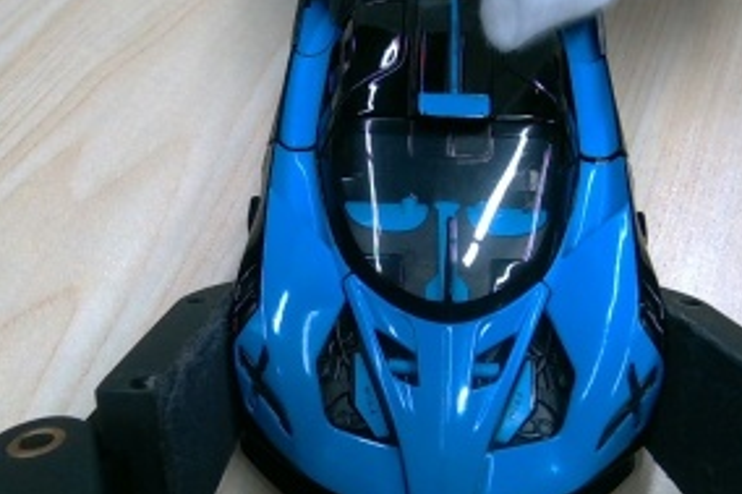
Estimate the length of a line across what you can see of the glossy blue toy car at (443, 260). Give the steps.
Real size: about 5.9 cm
Endpoints: (247, 252), (651, 269)
Apparent size = sqrt((651 - 247)^2 + (269 - 252)^2) = 404 px
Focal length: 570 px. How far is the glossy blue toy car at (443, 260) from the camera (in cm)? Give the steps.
Distance from the camera = focal length * real size / apparent size = 570 * 5.9 / 404 = 8.3 cm
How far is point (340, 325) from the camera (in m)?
0.08
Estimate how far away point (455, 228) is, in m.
0.08
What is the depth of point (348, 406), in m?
0.08
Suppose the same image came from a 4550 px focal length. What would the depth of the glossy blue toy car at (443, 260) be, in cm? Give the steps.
Distance from the camera = focal length * real size / apparent size = 4550 * 5.9 / 404 = 66.4 cm
